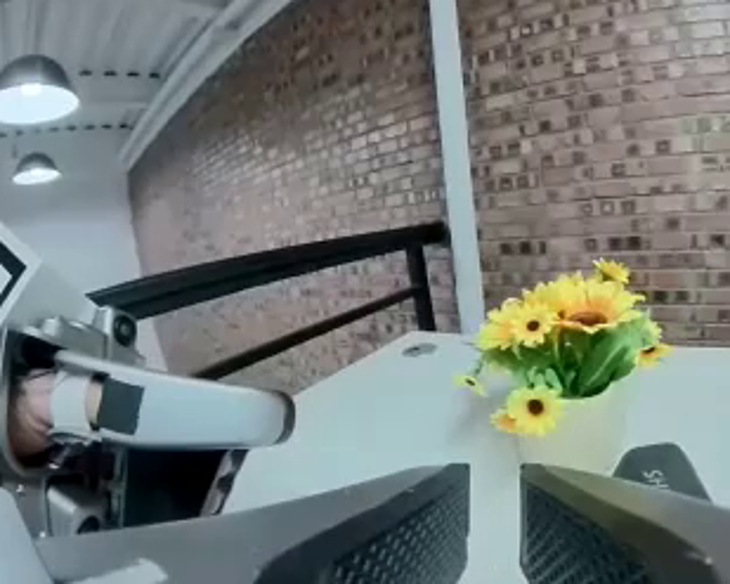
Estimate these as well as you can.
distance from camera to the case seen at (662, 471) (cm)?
That's 16 cm.

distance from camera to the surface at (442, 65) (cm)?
That's 107 cm.

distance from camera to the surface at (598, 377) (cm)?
That's 25 cm.

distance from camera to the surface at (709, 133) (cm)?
That's 64 cm.

